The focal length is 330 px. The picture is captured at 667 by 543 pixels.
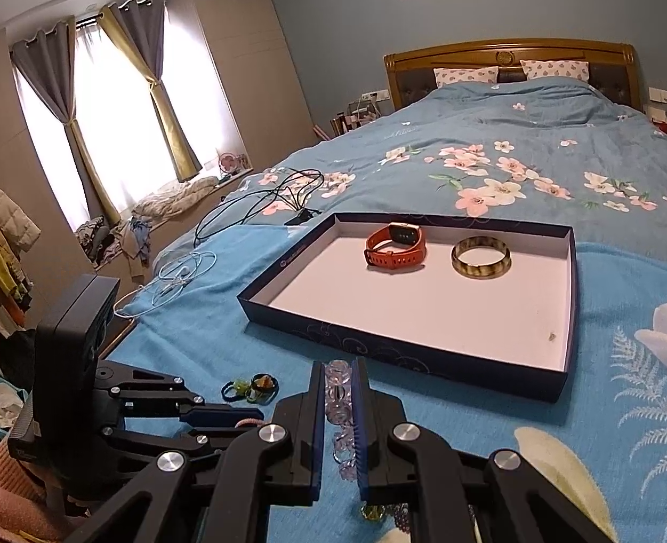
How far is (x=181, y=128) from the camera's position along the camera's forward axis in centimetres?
223.8

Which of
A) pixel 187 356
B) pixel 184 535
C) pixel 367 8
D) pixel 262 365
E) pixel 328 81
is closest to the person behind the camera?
pixel 184 535

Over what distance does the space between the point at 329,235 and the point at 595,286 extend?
32.0 centimetres

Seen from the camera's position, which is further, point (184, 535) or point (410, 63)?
point (410, 63)

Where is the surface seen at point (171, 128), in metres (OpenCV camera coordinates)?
(-1.269, -1.141, 2.190)

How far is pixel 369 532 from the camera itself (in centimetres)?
13.6

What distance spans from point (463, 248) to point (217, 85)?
255.0 centimetres

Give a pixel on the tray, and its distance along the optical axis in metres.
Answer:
(409, 353), 0.215 metres

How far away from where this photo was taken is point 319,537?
13.9cm

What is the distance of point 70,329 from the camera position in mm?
108

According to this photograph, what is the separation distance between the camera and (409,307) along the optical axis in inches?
11.18

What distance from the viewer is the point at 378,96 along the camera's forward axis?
2351mm

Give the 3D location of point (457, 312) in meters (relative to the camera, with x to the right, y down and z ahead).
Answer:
(0.104, 0.033, 0.261)

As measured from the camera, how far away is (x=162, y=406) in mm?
196

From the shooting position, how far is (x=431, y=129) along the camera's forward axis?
1009 mm

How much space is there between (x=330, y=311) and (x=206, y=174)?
253.3 centimetres

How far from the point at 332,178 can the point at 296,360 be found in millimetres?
879

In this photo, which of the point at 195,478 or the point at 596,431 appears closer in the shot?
the point at 195,478

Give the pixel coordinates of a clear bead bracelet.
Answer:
[338, 391]
